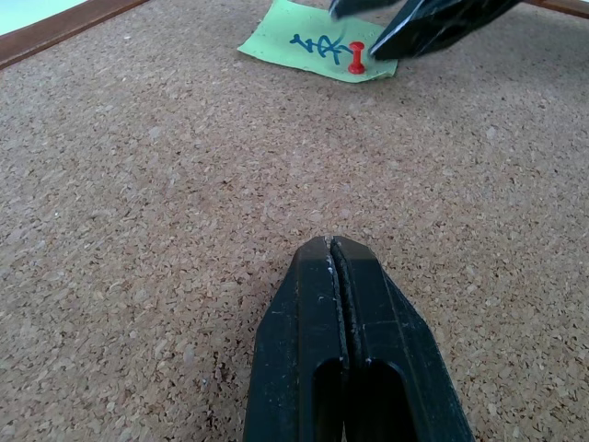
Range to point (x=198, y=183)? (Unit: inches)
4.8 inches.
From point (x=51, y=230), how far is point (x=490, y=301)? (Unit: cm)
12.9 centimeters.
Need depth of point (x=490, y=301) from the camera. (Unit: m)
0.101 meters.
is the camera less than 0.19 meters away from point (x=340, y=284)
Yes.
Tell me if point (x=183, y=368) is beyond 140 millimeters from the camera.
No.
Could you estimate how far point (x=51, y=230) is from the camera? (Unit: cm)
10.8 centimeters.
